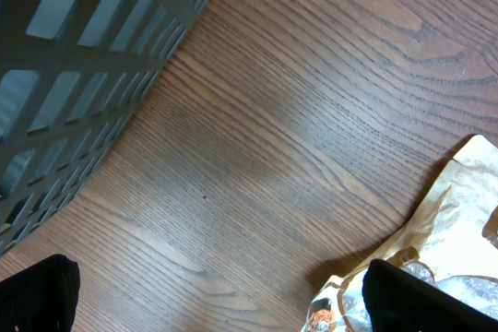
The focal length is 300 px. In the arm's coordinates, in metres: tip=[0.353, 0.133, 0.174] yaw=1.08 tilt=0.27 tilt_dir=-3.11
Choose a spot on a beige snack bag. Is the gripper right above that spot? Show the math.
Beige snack bag: pixel (449, 247)
Spot straight below the gripper: (243, 160)
Error right in the image ≈ 0.164 m
Error up in the image ≈ -0.056 m
Image right, in the arm's axes = (cos(yaw), sin(yaw)) = (cos(1.08), sin(1.08)) = (0.471, 0.882)
Image up, in the arm's axes = (-sin(yaw), cos(yaw)) = (-0.882, 0.471)
Move = error right × image right + error up × image up = 0.164 × (0.471, 0.882) + (-0.056) × (-0.882, 0.471) = (0.127, 0.118) m
Goal = tip + move = (0.353, 0.133) + (0.127, 0.118) = (0.480, 0.251) m
Length of the move = √(0.127² + 0.118²) = 0.173 m
Lined up (within 0.02 m)? 0.173 ≥ 0.02, so no
